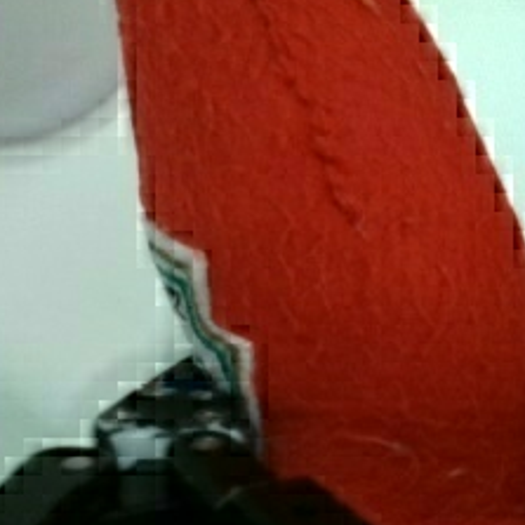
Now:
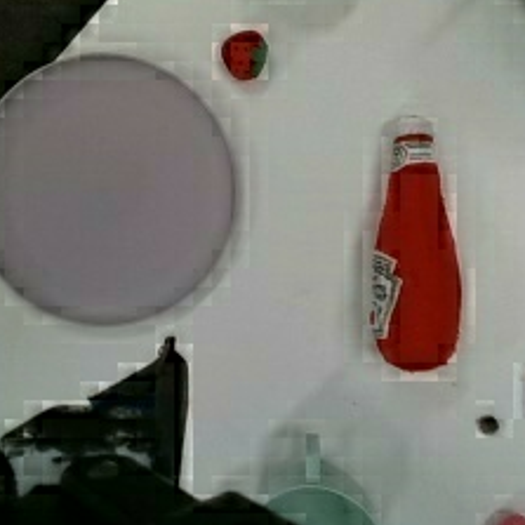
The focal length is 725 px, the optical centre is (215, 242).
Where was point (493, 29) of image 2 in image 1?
out of view
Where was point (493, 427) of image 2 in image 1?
out of view
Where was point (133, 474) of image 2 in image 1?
on the gripper
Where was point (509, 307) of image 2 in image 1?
out of view
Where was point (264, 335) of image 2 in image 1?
out of view
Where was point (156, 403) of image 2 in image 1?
on the gripper
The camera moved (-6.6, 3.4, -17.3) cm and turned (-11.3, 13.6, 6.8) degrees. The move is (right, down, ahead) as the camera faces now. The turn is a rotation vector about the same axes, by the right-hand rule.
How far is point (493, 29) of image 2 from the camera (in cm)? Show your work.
Match in image 1: out of view, so can't triangulate
Estimated depth ≈ 57.8 cm
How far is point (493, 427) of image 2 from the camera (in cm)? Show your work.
Match in image 1: out of view, so can't triangulate
Estimated depth ≈ 56.6 cm
